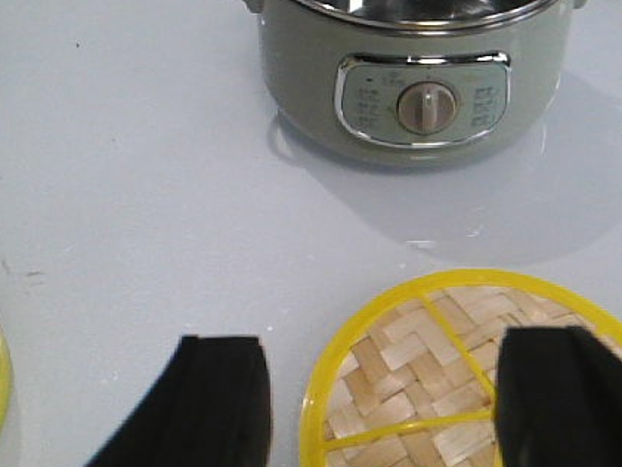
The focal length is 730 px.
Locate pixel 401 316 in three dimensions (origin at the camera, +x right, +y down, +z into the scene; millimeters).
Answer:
(56, 52, 454)

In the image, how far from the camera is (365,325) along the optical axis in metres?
0.455

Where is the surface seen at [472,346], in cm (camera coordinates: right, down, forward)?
(9.5, 6.6, 42.6)

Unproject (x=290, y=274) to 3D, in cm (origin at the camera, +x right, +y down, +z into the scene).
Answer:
(-1.4, 2.8, 50.7)

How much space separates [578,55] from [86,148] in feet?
1.448

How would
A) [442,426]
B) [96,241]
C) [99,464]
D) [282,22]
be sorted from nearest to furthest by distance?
[99,464]
[442,426]
[282,22]
[96,241]

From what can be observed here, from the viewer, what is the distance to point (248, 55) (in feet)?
2.198

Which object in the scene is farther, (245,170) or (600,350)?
(245,170)

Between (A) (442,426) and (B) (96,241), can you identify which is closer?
(A) (442,426)

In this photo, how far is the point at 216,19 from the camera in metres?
0.709

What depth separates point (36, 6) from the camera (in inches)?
28.72

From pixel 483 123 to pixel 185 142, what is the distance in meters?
0.243

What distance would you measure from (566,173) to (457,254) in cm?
12.4

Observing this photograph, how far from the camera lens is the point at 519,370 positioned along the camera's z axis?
0.315 ft

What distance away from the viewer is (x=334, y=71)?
0.486 m

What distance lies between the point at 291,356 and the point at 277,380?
0.018 metres

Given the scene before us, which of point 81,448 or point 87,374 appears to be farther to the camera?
point 87,374

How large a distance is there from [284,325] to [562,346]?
1.270 ft

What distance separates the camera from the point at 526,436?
90 mm

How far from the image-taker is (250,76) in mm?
651

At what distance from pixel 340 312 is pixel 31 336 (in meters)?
0.196

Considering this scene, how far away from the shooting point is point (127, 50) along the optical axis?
2.233 ft

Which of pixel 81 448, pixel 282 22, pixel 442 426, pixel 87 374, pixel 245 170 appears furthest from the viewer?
pixel 245 170
